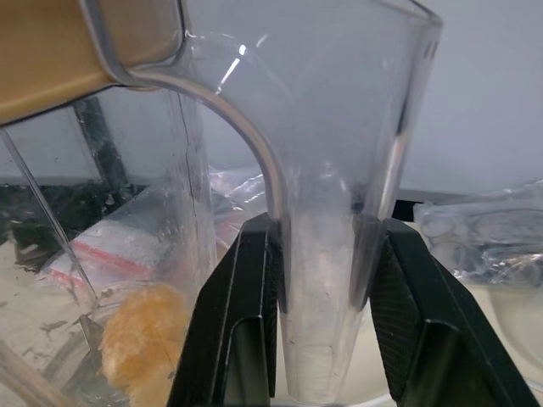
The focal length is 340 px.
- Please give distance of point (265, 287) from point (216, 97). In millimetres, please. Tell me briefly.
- That's roughly 41 mm.
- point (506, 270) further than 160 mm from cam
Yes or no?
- Yes.
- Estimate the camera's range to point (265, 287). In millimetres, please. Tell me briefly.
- Its depth is about 64 mm.
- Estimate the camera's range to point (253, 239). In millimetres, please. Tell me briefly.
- Around 74 mm.
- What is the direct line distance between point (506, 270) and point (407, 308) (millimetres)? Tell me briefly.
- Somewhere around 356 mm.
